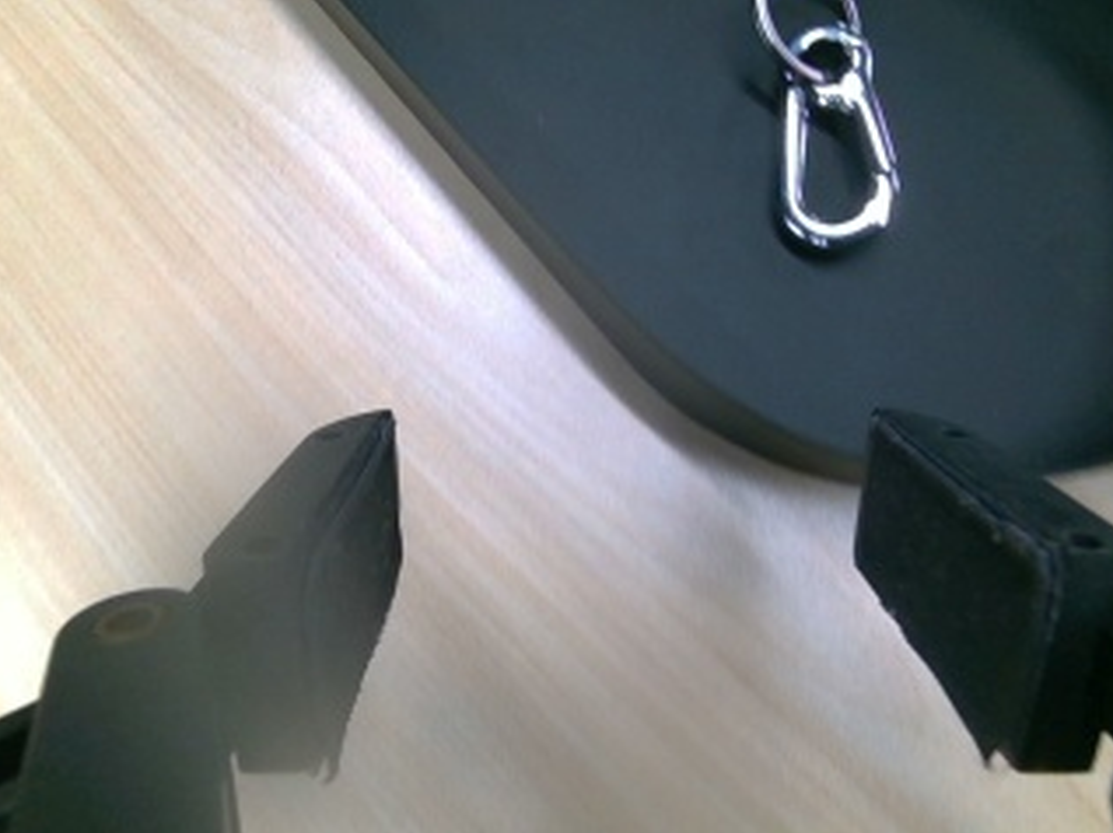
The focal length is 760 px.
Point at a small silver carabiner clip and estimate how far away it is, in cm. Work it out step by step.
Pixel: (824, 92)
Endpoints: (785, 123), (879, 110)
Apparent span = √((879 − 785)² + (123 − 110)²) = 95 px
True span ≈ 2.0 cm
Depth = focal length × true span ÷ apparent span = 760 × 2.0 ÷ 95 = 16.0 cm
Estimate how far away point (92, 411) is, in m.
0.16
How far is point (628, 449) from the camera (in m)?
0.15
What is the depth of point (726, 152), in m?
0.16
